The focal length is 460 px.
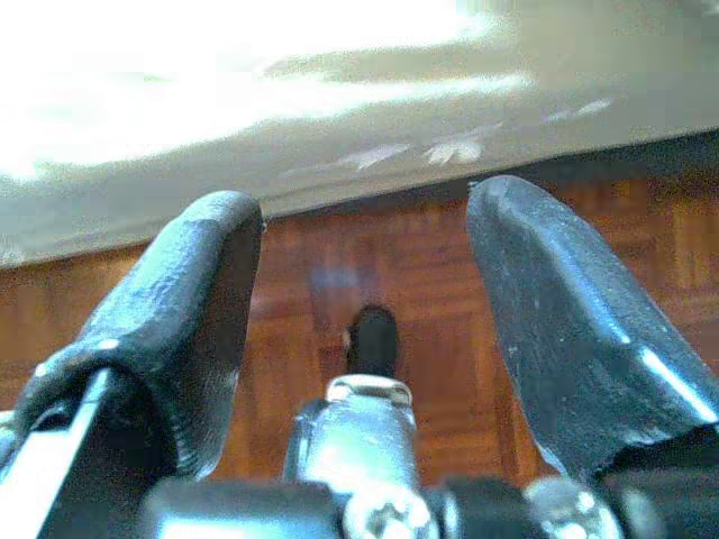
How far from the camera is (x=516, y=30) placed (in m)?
0.227

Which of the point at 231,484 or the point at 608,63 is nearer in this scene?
the point at 231,484

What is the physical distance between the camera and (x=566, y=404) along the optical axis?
2.54 inches

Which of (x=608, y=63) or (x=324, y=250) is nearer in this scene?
(x=608, y=63)

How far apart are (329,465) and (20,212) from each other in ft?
0.791

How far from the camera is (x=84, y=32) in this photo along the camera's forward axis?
22.7cm

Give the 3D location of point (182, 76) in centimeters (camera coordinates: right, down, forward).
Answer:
(-9.0, -9.6, 23.2)

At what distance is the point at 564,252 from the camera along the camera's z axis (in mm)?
64

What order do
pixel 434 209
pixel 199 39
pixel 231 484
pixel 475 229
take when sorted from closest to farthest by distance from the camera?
pixel 231 484, pixel 475 229, pixel 199 39, pixel 434 209

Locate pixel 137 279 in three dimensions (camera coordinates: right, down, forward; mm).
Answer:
(-30, 2, 62)

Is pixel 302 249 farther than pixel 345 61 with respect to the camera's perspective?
Yes

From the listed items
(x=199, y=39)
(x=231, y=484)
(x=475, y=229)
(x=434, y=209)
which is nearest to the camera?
(x=231, y=484)

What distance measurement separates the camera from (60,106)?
23.8 cm

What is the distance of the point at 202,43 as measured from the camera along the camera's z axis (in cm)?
22.6

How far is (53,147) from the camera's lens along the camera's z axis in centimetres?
25.0

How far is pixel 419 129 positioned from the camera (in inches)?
10.54

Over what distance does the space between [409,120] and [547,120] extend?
0.304 feet

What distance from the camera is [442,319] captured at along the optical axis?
671 millimetres

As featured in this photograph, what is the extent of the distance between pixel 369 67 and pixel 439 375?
1.749ft

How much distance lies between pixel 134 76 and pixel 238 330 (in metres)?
0.208

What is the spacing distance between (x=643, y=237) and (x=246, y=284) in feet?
2.373

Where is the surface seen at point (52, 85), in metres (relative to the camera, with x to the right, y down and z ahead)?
(-0.158, -0.091, 0.234)

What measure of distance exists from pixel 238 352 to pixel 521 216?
0.177 feet
